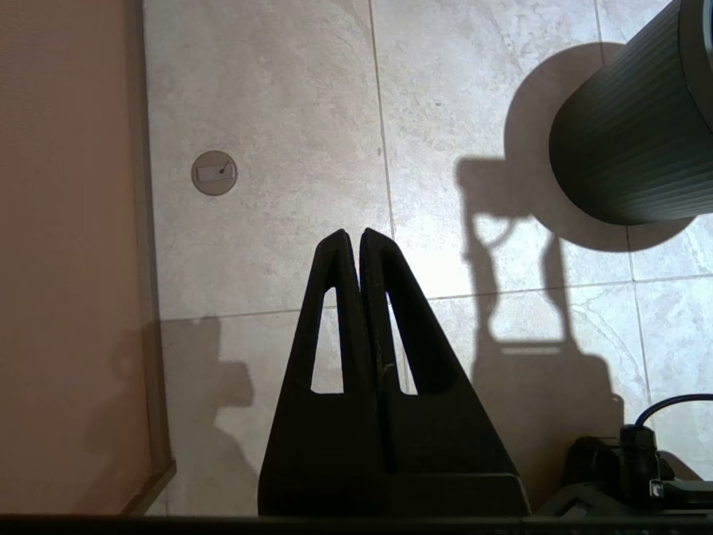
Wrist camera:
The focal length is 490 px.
The breadth of the round floor plug is about 0.060 m.
From where the picture was taken, the round floor plug is about 0.642 m away.
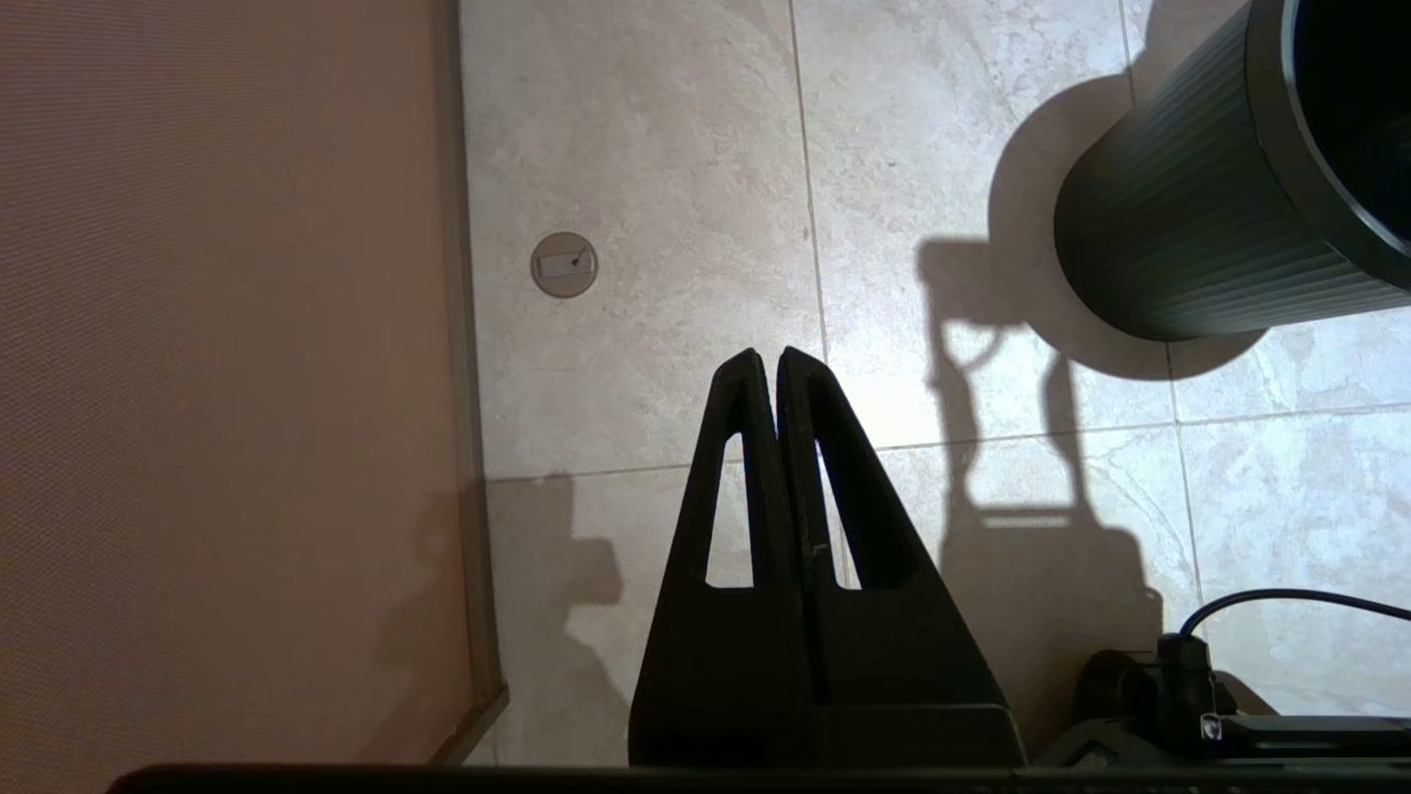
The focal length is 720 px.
The breadth of the small round floor fitting is about 0.060 m.
From where the picture was taken, the small round floor fitting is about 0.640 m away.
